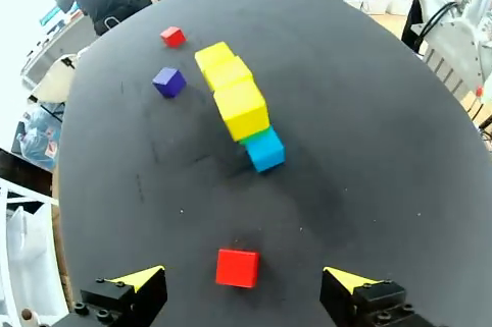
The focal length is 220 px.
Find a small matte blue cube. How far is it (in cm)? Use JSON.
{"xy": [265, 149], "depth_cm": 19.1}
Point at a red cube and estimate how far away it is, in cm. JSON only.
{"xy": [236, 264], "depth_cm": 16.8}
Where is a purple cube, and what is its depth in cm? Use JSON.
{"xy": [169, 80], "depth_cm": 24.8}
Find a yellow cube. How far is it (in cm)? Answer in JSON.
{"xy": [240, 101], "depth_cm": 14.0}
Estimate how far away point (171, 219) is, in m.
0.222
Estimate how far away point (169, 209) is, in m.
0.225
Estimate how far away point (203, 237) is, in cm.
21.0
